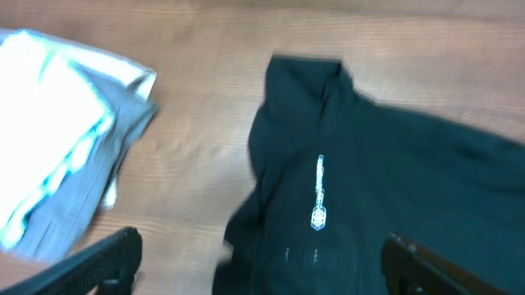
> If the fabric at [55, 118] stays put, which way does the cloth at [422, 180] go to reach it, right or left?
left
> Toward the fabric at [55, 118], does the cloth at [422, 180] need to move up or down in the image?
up
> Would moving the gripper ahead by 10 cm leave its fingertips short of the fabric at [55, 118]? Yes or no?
yes
